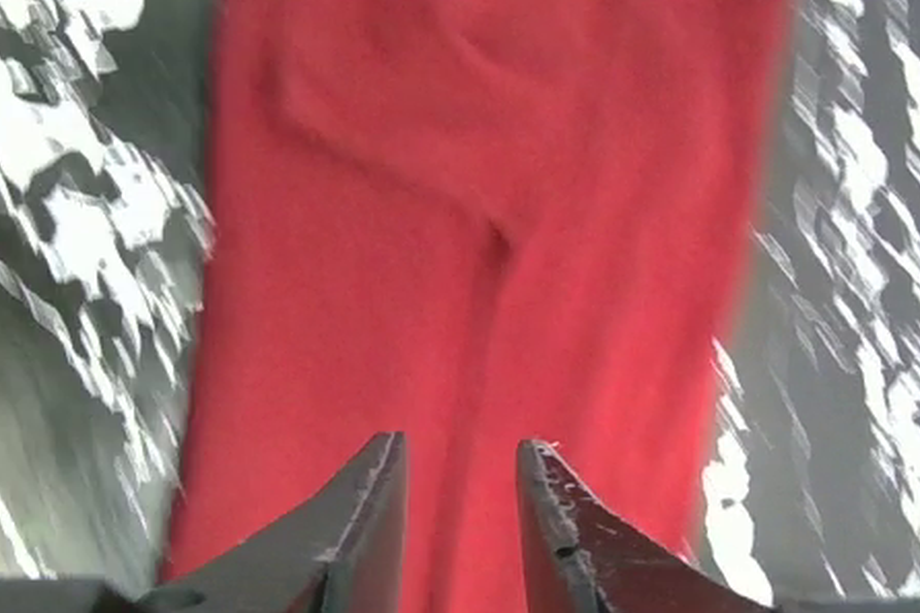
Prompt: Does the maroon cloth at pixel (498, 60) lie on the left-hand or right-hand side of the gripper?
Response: right

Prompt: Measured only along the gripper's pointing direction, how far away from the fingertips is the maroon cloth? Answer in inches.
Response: 7.1

